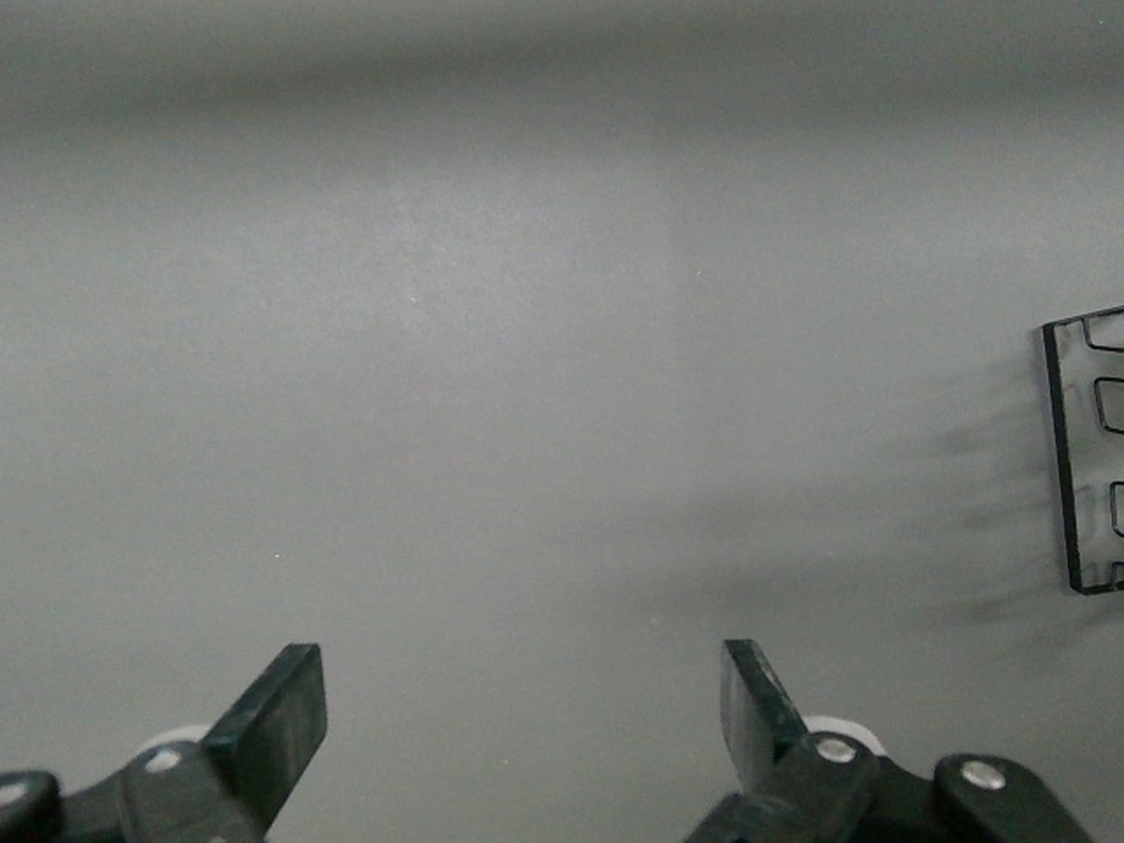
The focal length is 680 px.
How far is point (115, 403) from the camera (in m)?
0.572
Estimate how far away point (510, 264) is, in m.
0.550
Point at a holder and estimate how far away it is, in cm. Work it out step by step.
Position in the image: (1084, 450)
Edge pixels: (1080, 317), (1080, 594)
Size in pixels = 594 - 317 = 277 px
Actual size ~ 22.9 cm
Distance = focal length * actual size / size in pixels = 680 * 22.9 / 277 = 56.2 cm
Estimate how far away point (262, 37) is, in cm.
53.8
